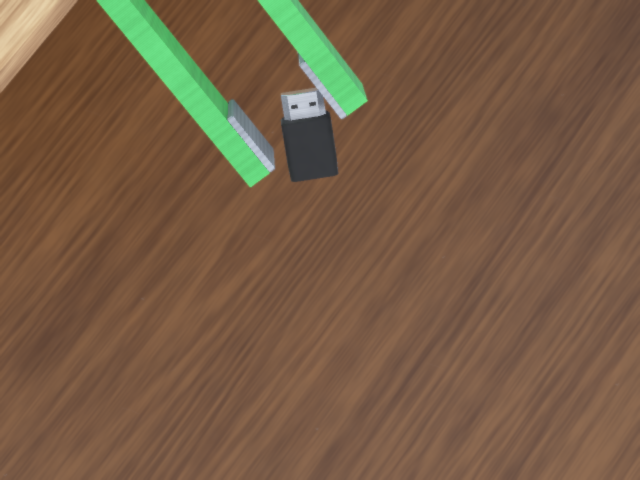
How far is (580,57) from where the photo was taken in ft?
4.99

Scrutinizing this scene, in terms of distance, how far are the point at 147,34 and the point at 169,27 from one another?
1051 mm

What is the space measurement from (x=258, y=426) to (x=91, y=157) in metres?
0.32

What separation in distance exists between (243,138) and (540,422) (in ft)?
3.34

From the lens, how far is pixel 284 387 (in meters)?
1.43

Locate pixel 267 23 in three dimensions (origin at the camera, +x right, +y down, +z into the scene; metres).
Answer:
(-0.055, -0.225, 1.507)

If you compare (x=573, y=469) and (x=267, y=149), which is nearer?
(x=267, y=149)

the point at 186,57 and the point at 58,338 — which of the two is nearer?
the point at 186,57

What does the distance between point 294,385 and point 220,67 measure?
336 mm

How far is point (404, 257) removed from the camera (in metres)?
1.47

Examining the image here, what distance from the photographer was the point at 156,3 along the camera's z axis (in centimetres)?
150.3

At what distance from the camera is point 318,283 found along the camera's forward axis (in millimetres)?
1456

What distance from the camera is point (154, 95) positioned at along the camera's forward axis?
4.868 ft

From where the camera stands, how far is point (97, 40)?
1491mm

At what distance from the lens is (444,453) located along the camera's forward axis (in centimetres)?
143.0

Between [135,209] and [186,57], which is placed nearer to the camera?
[186,57]

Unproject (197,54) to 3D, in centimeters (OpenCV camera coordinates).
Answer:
(-12.6, -19.1, 149.5)
